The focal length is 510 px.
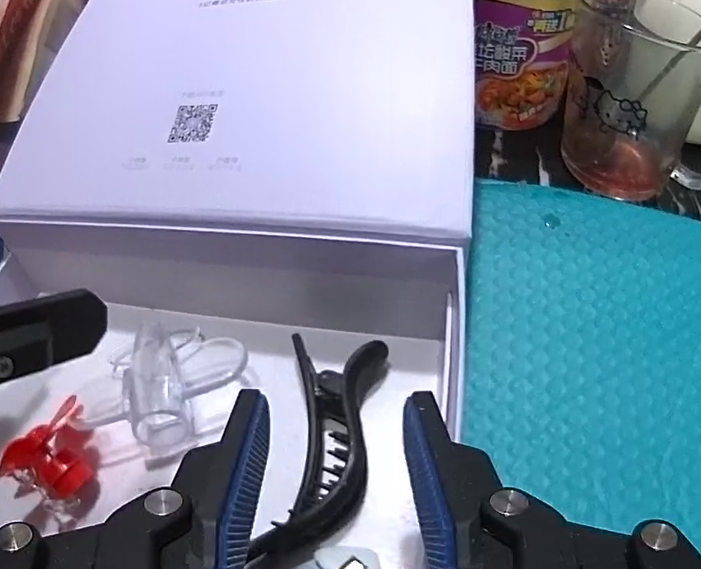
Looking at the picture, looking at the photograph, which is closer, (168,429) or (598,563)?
(598,563)

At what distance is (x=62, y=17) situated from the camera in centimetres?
26.0

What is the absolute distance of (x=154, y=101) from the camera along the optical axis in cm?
20.1

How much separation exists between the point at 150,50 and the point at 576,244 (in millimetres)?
225

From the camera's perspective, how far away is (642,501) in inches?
5.98

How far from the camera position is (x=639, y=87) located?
208mm

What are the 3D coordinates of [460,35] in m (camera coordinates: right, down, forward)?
(0.046, -0.103, 0.189)

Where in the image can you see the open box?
[449,367]

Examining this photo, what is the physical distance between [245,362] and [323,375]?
1.67 inches

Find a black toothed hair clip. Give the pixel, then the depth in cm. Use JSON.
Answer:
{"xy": [335, 450], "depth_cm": 16.9}

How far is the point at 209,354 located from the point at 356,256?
0.262ft

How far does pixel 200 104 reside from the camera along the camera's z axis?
19.6 centimetres

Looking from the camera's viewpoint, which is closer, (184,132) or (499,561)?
(499,561)

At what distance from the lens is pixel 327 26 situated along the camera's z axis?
20.0 cm

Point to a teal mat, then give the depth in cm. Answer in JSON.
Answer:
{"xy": [661, 367], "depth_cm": 18.2}

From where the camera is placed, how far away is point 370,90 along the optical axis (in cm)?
18.5

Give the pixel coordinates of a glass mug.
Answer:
[635, 94]

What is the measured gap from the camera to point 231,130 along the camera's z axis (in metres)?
0.19

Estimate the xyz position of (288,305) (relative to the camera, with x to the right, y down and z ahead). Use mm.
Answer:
(-25, 9, 203)

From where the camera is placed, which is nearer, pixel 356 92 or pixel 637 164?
pixel 356 92

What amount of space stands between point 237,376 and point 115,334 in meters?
0.07
